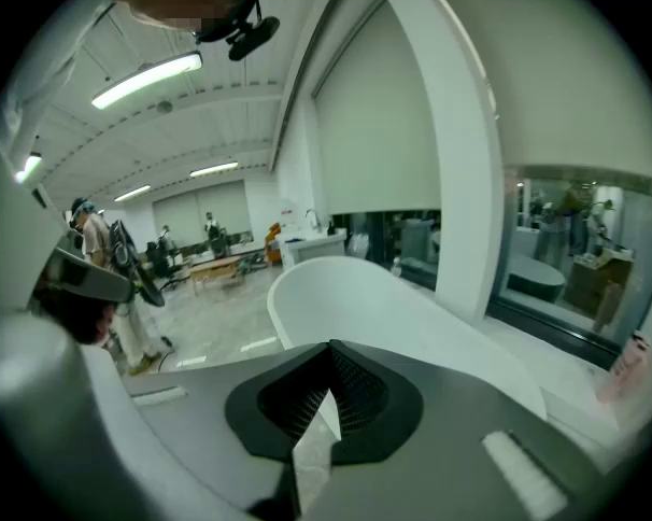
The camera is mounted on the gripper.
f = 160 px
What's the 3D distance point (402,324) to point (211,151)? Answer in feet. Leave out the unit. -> 15.2
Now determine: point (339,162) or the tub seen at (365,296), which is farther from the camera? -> point (339,162)
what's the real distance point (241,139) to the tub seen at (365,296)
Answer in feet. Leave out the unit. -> 13.2
